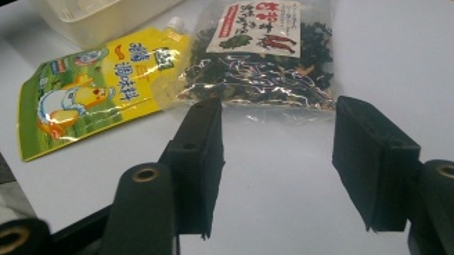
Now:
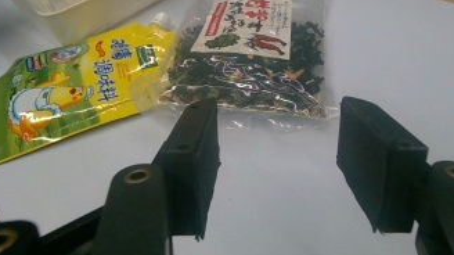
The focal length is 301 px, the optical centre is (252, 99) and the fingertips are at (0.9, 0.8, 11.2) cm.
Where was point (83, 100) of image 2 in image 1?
[106, 100]
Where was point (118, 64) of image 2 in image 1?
[137, 66]
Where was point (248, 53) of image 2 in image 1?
[260, 52]
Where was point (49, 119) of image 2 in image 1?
[75, 118]
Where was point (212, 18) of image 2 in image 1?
[224, 21]
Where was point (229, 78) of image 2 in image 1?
[243, 75]
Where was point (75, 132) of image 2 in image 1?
[99, 129]
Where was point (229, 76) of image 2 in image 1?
[243, 74]
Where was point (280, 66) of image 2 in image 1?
[291, 63]
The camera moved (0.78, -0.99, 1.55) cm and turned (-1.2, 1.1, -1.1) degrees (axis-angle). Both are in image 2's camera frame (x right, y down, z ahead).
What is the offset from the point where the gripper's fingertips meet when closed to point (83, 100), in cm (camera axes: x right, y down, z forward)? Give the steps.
Match in image 1: (106, 100)
Lens distortion: small
Corrected for the turn = (106, 100) rotated by (1.2, -1.1, 1.1) degrees = (99, 91)
Parallax in x = 99 - 83 = 16 px
Pixels from centre = 99 - 252 = -153 px
Depth = (focal length * move right - pixels from centre * move ahead) / parallax = (301 * 0.78 - (-153) * 1.55) / 16 = (234.78 - (-237.15)) / 16 = 471.93 / 16 = 29.5 cm
Right of the camera = (x - centre x) * depth / focal length = (83 - 252) * 29.5 / 301 = -16.6 cm
Down from the camera = (y - centre y) * depth / focal length = (100 - 99) * 29.5 / 301 = 0.1 cm
From the fingertips = (right, down, depth) - fingertips = (-16.6, 0.1, 29.5) - (0.9, 0.8, 11.2) = (-17.5, -0.7, 18.3) cm
Would closing now pinch that exact spot? no
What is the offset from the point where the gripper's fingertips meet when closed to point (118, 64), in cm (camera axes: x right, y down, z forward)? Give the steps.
Match in image 1: (137, 66)
Lens distortion: small
Corrected for the turn = (137, 66) rotated by (1.2, -1.1, 1.1) degrees = (131, 57)
Parallax in x = 131 - 118 = 13 px
Pixels from centre = 131 - 252 = -121 px
Depth = (focal length * move right - pixels from centre * move ahead) / parallax = (301 * 0.78 - (-121) * 1.55) / 13 = (234.78 - (-187.55)) / 13 = 422.33 / 13 = 32.5 cm
Right of the camera = (x - centre x) * depth / focal length = (118 - 252) * 32.5 / 301 = -14.5 cm
Down from the camera = (y - centre y) * depth / focal length = (64 - 99) * 32.5 / 301 = -3.8 cm
From the fingertips = (right, down, depth) - fingertips = (-14.5, -3.8, 32.5) - (0.9, 0.8, 11.2) = (-15.4, -4.6, 21.3) cm
Would closing now pinch that exact spot? no
